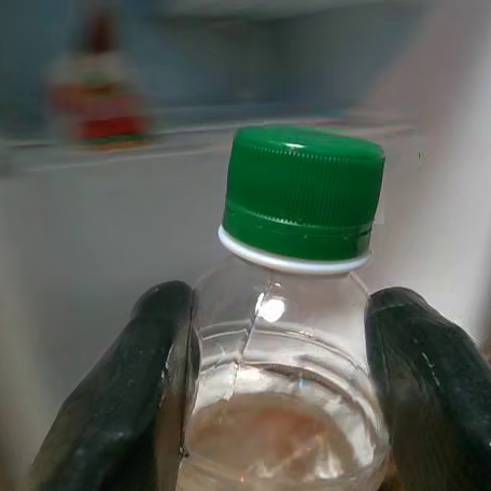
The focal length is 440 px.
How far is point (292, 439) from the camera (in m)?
0.097
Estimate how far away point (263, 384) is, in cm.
9.7
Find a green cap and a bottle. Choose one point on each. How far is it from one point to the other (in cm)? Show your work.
Green cap: pixel (303, 183), depth ≈ 7.2 cm
Bottle: pixel (285, 438), depth ≈ 9.7 cm
Difference in the image plane ≈ 5.2 cm
Depth difference = 9.7 − 7.2 = 2.5 cm
Total distance = √(difference in the image plane² + depth difference²) = √(5.2² + 2.5²) = 5.8 cm
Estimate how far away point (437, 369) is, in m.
0.066
